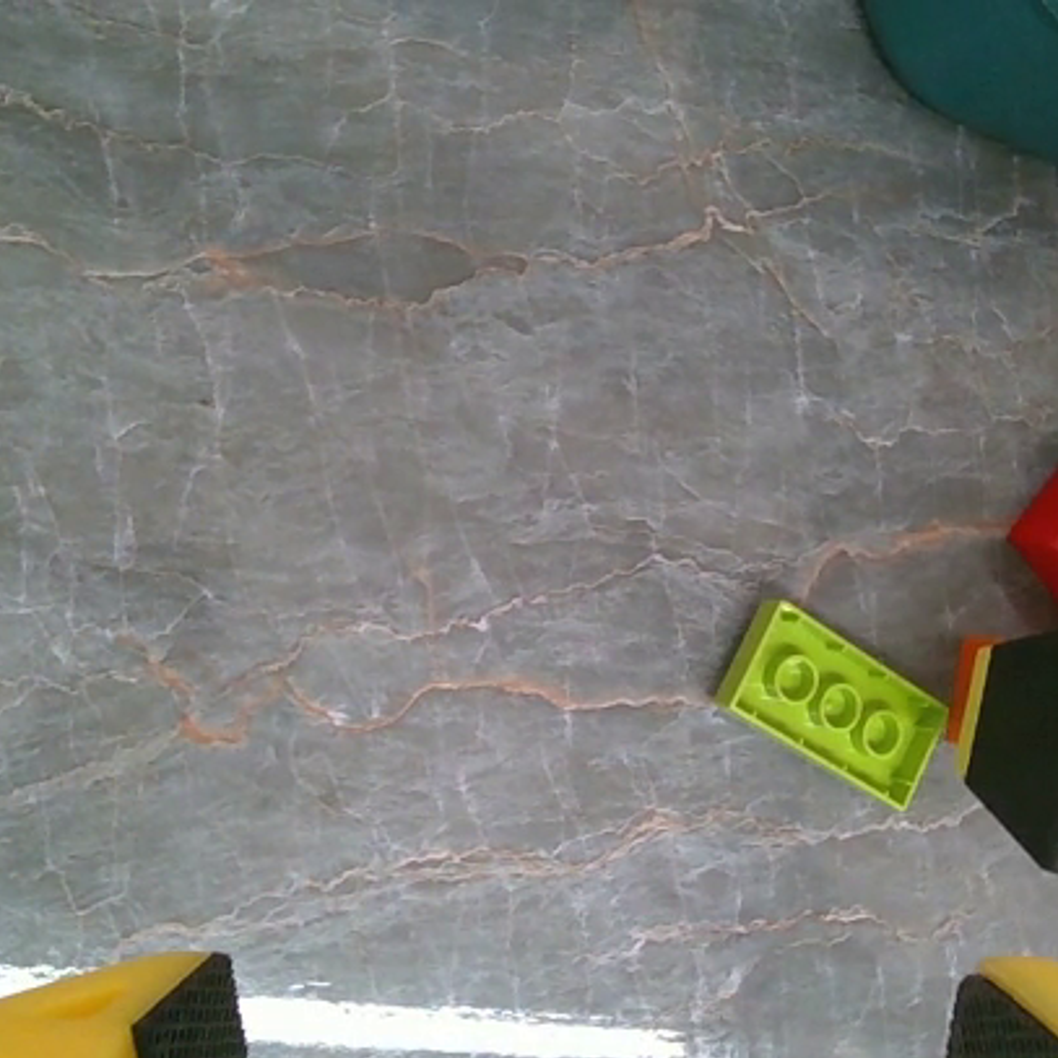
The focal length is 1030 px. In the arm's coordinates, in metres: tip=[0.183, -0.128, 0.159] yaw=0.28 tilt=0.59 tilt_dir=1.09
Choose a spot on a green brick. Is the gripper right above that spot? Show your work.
Green brick: at (799, 682)
Going straight down, the gripper lands at: (323, 763)
Error right in the image ≈ 0.124 m
Error up in the image ≈ 0.013 m
Image right, in the arm's axes = (cos(yaw), sin(yaw)) = (cos(0.28), sin(0.28)) = (0.961, 0.276)
Image up, in the arm's axes = (-sin(yaw), cos(yaw)) = (-0.276, 0.961)
Move = error right * image right + error up * image up = 0.124 * (0.961, 0.276) + 0.013 * (-0.276, 0.961) = (0.116, 0.047) m
Target = tip + move = (0.183, -0.128) + (0.116, 0.047) = (0.299, -0.081) m
Distance to move = sqrt(0.116^2 + 0.047^2) = 0.125 m
Lined up (within 0.02 m)? 0.125 >= 0.02, so no
